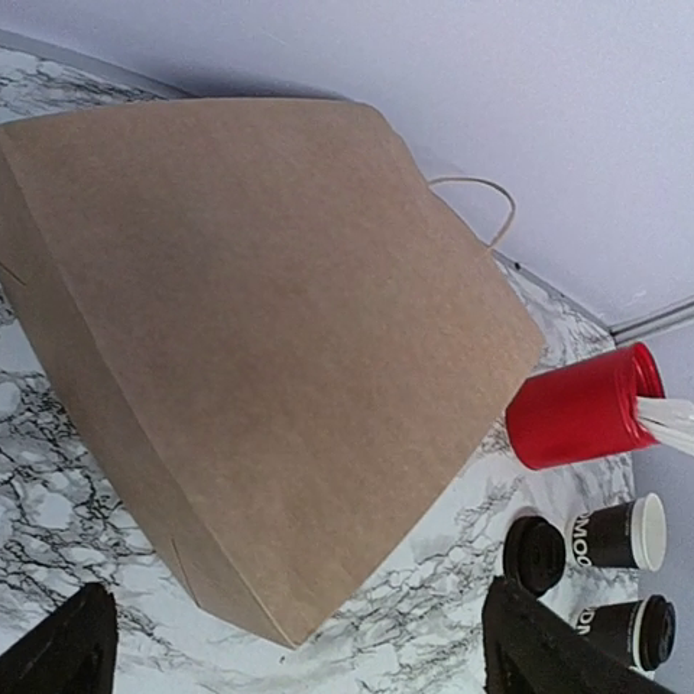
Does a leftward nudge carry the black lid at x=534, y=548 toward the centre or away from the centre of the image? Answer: Toward the centre
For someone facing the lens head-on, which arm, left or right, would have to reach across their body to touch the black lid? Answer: Right
